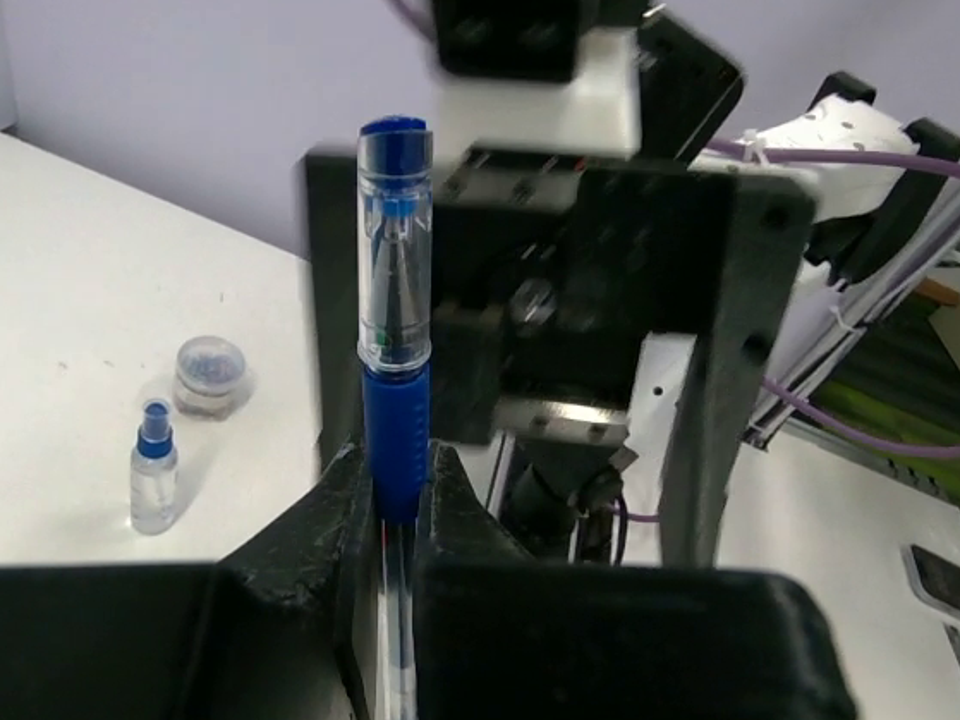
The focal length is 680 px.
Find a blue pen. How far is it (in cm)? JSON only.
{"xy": [395, 143], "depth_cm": 8.2}
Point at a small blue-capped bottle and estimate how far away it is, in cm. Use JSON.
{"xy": [155, 452], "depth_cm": 45.2}
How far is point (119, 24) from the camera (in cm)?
74.2
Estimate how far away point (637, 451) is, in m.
0.540
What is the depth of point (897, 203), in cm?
42.3
